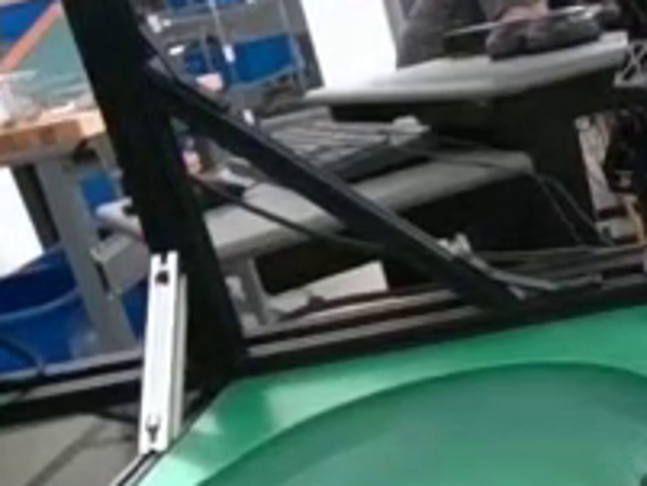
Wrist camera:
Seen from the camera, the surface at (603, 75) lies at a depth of 1206 mm.
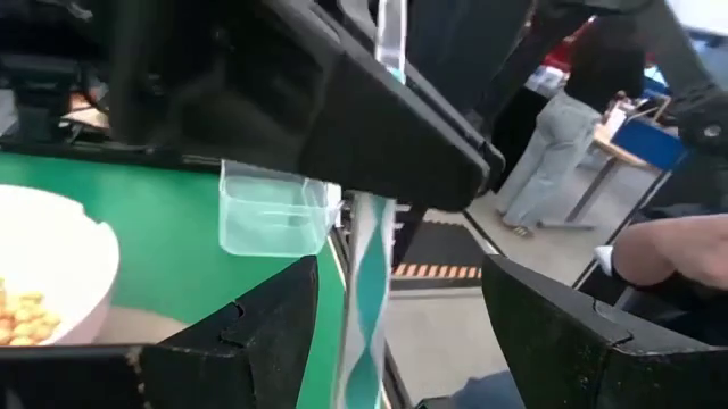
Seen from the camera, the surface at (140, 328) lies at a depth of 320 mm.
